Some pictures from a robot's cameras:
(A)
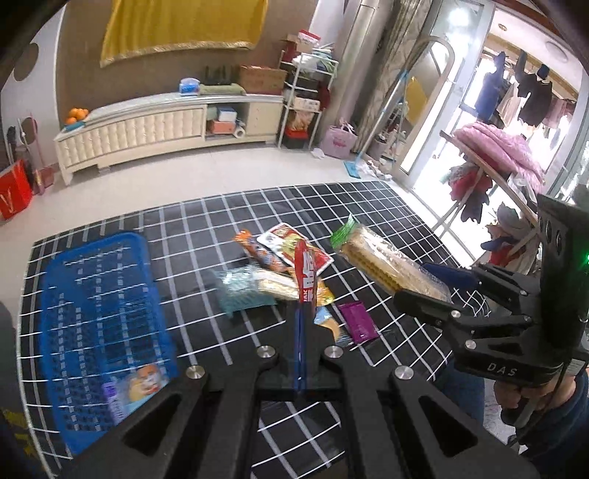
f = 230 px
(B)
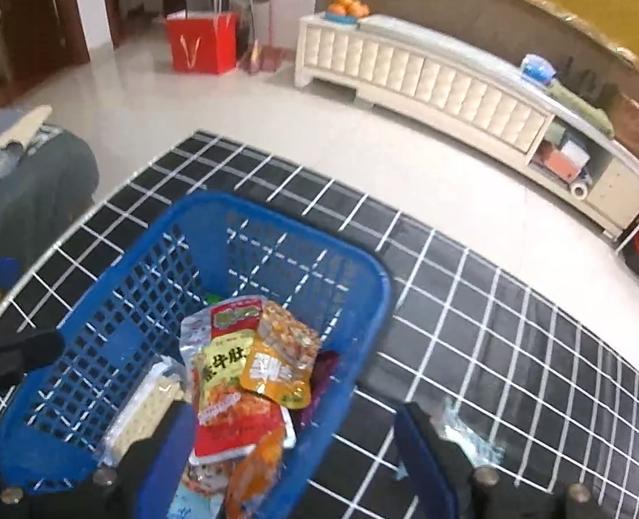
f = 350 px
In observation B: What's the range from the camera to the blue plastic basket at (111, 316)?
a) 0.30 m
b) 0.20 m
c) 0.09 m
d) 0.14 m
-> b
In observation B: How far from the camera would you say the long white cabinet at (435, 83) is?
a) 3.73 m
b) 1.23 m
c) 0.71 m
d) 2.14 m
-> b
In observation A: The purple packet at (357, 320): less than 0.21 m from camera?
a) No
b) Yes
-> a
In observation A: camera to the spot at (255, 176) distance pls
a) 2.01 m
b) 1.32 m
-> b
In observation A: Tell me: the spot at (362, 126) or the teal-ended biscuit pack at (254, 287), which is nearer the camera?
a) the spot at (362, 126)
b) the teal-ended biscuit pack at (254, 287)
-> b
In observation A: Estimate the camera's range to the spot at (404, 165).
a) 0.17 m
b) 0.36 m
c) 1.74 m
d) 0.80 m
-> c
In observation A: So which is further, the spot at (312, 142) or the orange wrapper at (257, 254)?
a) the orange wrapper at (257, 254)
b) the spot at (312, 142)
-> b
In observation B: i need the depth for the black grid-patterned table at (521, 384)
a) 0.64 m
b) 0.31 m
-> b
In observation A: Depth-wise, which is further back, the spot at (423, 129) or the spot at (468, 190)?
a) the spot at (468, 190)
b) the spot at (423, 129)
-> b
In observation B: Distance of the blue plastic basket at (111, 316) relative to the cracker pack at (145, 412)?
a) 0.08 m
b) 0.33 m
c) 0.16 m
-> a
